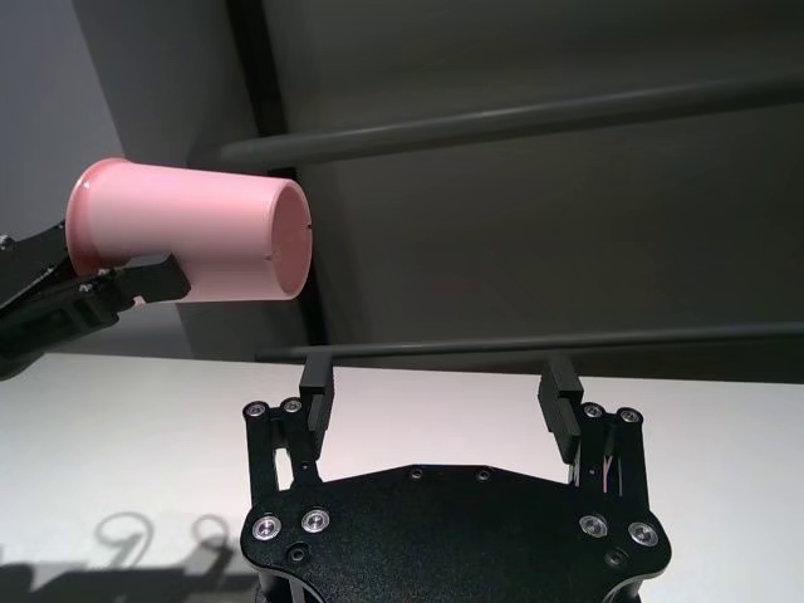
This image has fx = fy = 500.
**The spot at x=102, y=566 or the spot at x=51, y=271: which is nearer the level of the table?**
The spot at x=102, y=566.

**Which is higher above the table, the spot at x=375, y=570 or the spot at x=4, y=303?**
The spot at x=4, y=303.

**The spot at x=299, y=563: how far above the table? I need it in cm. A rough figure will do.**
19 cm.

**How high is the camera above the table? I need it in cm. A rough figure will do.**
27 cm.

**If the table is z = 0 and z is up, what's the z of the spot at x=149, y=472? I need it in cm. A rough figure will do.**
0 cm.

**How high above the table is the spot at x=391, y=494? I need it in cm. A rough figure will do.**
19 cm.

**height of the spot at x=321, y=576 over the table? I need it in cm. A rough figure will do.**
18 cm.

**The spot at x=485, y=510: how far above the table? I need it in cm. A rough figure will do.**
18 cm.

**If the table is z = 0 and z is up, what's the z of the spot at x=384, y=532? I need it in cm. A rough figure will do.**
18 cm.

